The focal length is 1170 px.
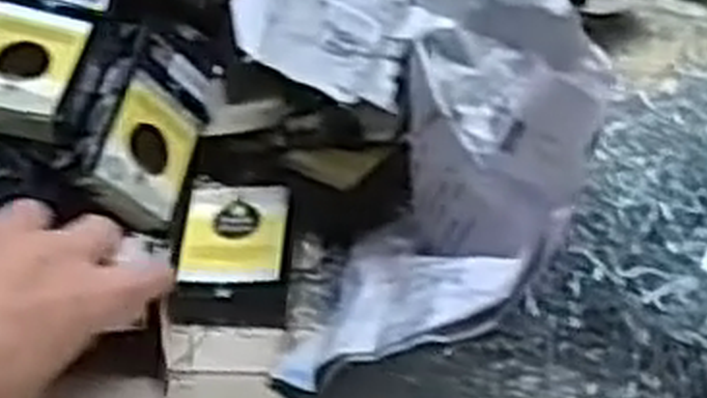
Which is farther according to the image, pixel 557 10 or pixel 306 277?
pixel 306 277

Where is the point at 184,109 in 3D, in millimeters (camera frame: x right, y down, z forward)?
(-85, -45, 588)

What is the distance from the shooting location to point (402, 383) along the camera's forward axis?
492 millimetres

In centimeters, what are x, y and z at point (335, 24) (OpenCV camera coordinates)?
(-0.8, -7.8, 51.6)

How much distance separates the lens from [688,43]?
0.71 m

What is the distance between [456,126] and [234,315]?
5.10 inches

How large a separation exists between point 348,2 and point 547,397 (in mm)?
190

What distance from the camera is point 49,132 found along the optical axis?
54.1 centimetres

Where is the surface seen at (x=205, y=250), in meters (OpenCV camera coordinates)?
(-0.068, 0.023, 0.541)

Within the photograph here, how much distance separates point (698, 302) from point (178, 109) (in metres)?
0.27

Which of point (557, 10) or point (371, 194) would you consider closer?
point (557, 10)

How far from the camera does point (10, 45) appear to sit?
545 mm

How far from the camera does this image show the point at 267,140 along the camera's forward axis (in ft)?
1.91

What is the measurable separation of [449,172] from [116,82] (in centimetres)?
18.2

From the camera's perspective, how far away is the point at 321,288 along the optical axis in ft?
1.77

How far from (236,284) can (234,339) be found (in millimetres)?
23

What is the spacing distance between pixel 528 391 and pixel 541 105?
13.3cm

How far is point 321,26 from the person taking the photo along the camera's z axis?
20.43 inches

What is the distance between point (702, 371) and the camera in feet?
1.62

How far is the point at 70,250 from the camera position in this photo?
0.45 meters
